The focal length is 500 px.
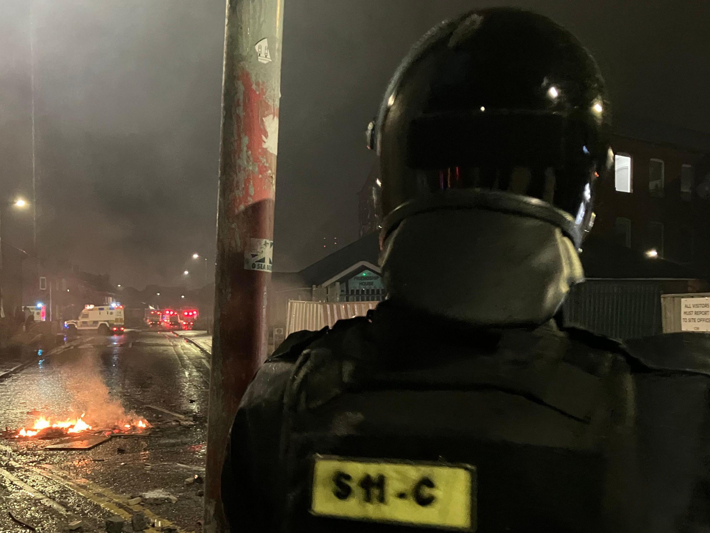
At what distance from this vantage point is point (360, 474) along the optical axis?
38.6 inches

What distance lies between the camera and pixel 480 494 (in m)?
0.94

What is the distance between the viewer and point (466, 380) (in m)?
0.96

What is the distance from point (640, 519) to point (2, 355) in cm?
2293

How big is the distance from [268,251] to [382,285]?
4.35 ft

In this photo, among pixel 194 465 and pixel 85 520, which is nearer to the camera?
pixel 85 520

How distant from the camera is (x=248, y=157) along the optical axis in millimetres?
2351

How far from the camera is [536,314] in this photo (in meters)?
1.04

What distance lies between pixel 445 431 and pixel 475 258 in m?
0.35

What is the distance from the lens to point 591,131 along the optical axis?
1.26 metres

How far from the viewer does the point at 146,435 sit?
7448 millimetres

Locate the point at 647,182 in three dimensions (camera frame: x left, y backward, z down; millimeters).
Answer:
(-14323, -25556, -4126)

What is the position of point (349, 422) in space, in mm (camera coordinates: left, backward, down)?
(11, -1002, 311)

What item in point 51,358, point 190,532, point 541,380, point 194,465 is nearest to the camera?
point 541,380

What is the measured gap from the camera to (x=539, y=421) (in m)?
0.93

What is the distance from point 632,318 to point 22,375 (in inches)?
637

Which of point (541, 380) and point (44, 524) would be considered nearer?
point (541, 380)

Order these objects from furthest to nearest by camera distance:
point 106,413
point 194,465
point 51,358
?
point 51,358
point 106,413
point 194,465

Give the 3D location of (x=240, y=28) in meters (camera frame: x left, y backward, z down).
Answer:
(0.55, -2.39, -1.15)

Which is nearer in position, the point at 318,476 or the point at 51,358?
the point at 318,476

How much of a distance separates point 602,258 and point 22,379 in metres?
19.7

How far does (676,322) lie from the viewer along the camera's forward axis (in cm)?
767

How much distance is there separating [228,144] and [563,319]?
176 centimetres
